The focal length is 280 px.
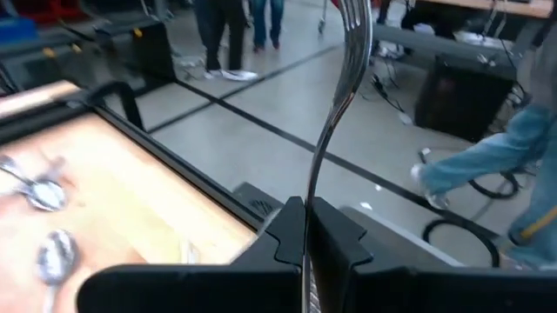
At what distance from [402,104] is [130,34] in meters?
2.259

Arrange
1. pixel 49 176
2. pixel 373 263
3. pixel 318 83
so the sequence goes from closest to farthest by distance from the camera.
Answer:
pixel 373 263, pixel 49 176, pixel 318 83

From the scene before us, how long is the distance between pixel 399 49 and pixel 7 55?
2.870m

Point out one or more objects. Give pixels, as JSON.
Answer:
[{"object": "fork", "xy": [341, 83]}]

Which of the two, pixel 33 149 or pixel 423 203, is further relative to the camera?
pixel 423 203

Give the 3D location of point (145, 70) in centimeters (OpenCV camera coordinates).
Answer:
(-111.5, -72.5, 232.6)

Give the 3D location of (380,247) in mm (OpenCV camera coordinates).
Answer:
(24, 21, 66)

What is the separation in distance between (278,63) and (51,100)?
2.620 metres

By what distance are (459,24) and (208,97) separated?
2057 mm

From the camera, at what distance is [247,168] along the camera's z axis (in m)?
1.728

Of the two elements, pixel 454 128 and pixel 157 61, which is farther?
pixel 157 61

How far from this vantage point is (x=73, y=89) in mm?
636

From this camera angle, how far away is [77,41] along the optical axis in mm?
1909

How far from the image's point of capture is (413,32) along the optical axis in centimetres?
213.8

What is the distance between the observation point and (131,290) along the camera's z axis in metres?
0.034

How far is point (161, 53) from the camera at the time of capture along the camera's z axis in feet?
7.747

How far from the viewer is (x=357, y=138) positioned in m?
2.034

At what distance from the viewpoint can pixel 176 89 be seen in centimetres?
245.8
